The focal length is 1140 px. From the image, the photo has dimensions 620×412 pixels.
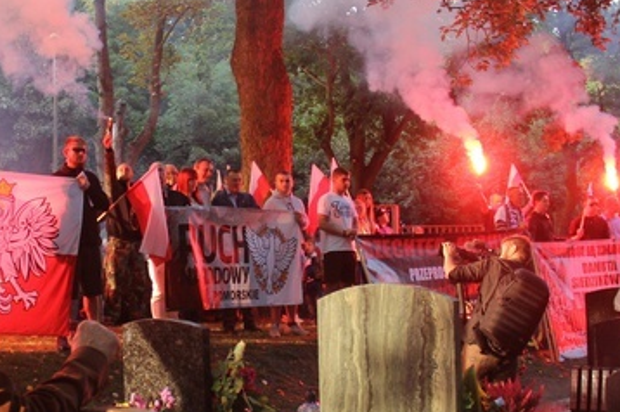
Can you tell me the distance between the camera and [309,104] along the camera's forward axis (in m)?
38.1

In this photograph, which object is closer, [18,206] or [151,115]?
[18,206]

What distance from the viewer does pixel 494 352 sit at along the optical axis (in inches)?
375

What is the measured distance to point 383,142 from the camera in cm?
3686

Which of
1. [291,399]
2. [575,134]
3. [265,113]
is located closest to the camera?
[291,399]

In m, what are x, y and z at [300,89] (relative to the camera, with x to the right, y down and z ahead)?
(-0.34, -3.93, 38.47)

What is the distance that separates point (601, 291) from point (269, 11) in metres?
6.40

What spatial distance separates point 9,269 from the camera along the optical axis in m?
10.4

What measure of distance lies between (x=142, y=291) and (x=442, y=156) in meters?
33.1

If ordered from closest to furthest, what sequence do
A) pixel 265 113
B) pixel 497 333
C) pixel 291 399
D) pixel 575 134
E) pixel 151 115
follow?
pixel 497 333, pixel 291 399, pixel 265 113, pixel 151 115, pixel 575 134

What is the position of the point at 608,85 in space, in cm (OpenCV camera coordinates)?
(1174, -475, 4666)

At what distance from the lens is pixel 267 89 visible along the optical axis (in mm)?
17183

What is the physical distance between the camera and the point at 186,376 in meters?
6.21

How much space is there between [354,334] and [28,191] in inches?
179

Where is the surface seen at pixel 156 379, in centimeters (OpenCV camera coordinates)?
(-86, 98, 634)

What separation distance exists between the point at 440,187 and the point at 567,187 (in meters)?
4.83

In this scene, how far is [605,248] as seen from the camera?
60.9 ft

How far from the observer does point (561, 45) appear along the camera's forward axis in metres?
45.4

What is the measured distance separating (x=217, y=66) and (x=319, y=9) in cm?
2093

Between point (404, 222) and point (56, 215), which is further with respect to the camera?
point (404, 222)

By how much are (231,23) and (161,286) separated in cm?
4670

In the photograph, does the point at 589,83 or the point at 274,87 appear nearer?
the point at 274,87

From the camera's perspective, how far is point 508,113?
4300cm
